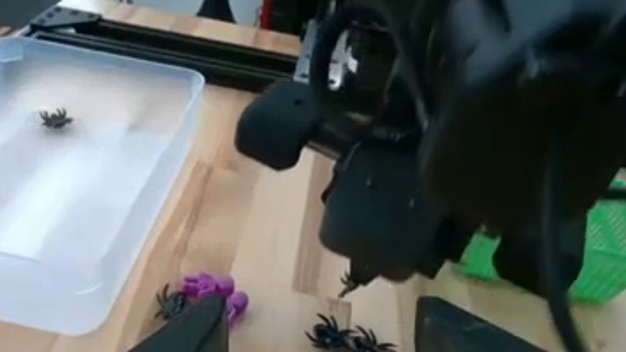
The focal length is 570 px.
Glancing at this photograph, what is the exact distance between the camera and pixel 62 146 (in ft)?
1.55

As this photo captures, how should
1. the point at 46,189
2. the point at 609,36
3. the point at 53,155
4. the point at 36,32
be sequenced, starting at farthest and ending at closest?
the point at 36,32 → the point at 53,155 → the point at 46,189 → the point at 609,36

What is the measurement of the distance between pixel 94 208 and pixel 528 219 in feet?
1.12

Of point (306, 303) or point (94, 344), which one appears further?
point (306, 303)

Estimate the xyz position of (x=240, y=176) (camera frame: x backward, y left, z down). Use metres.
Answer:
(-0.488, 0.064, 0.001)

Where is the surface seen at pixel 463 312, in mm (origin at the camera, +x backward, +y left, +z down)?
(-99, -26, 24)

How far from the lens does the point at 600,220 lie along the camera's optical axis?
492 millimetres

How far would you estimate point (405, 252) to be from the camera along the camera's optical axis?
23.4 centimetres

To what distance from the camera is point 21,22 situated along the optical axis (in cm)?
259.5

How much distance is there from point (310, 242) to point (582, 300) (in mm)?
211

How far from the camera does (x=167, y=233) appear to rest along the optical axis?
41.5 cm

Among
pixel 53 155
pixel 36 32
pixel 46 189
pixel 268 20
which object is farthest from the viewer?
pixel 268 20

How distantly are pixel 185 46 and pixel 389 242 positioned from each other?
484 millimetres

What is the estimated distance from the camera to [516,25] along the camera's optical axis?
0.506 ft

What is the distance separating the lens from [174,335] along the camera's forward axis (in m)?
0.08

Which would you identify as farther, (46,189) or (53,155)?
(53,155)

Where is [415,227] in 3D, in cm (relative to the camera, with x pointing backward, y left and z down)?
(-23.4, -4.1, 2.1)

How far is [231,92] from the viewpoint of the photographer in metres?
0.61

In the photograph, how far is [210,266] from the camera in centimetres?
39.5

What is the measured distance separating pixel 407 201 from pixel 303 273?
0.18 metres

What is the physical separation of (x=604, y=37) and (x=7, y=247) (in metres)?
0.37

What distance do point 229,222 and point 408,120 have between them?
22.0 cm

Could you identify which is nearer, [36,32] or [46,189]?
[46,189]
